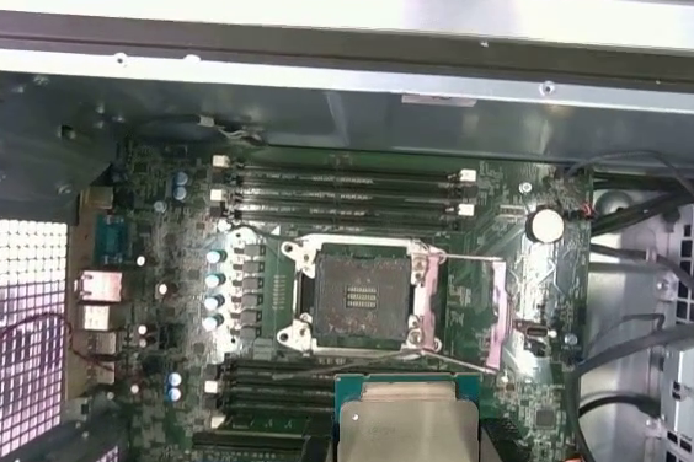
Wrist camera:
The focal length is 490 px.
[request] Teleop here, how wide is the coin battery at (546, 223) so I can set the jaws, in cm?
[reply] About 2.4 cm.
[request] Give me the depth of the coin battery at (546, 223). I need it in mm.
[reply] About 305 mm.
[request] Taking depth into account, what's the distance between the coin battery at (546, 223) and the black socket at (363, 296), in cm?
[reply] About 12.4 cm.
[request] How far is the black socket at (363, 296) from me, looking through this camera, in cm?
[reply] About 30.5 cm.
